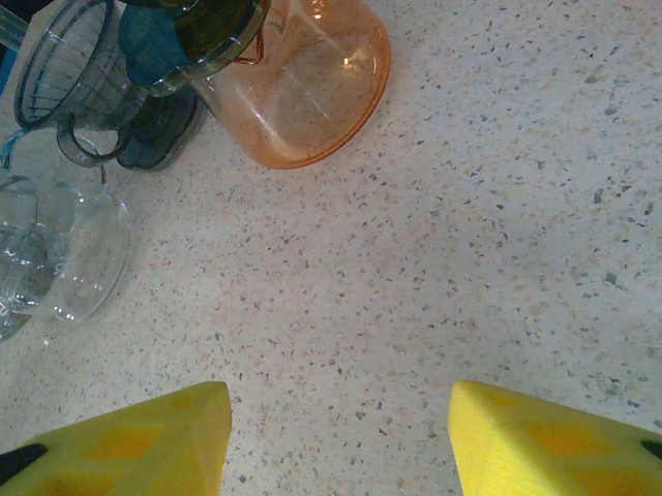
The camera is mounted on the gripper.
Q: Estimate depth: pixel (23, 370).
A: 67 cm
B: 16 cm
C: 8 cm
D: 33 cm
A: D
Q: At what distance from the camera does pixel (335, 264) appear?
A: 20 cm
B: 34 cm
A: A
Q: i need the depth for pixel (545, 148)
A: 28 cm
B: 17 cm
A: B
